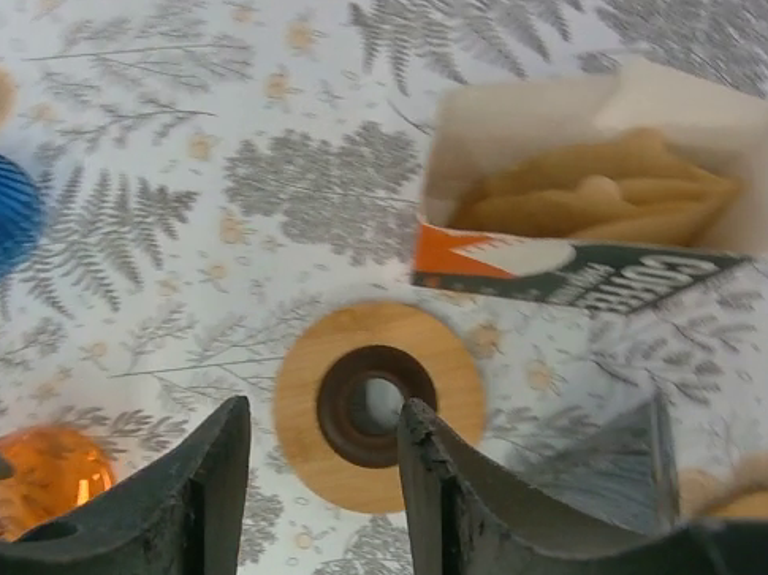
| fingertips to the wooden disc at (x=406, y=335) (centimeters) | 21.2 |
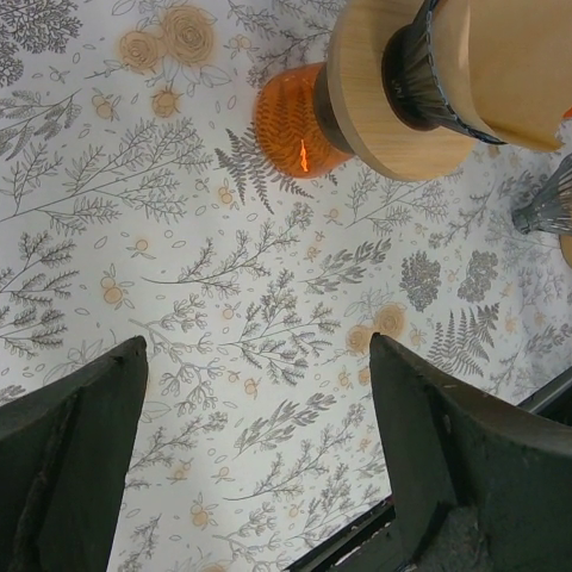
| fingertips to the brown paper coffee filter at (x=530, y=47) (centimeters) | 21.5 |
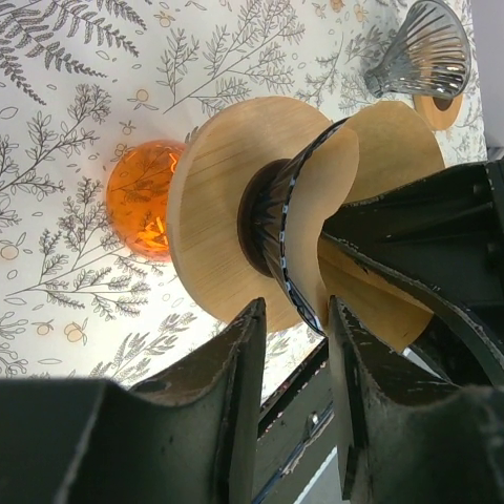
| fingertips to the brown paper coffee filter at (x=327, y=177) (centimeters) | 4.8 |
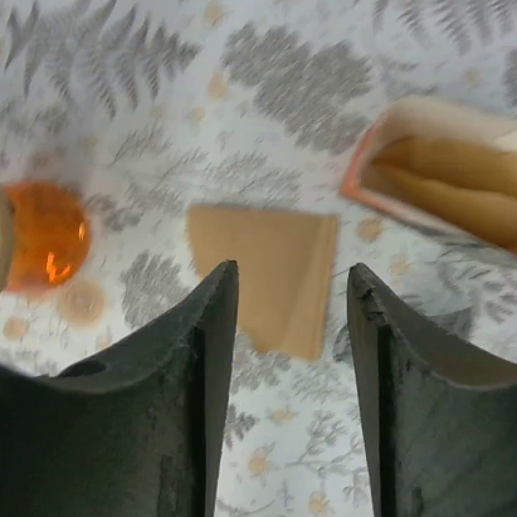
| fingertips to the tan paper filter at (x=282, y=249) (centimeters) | 24.3 |
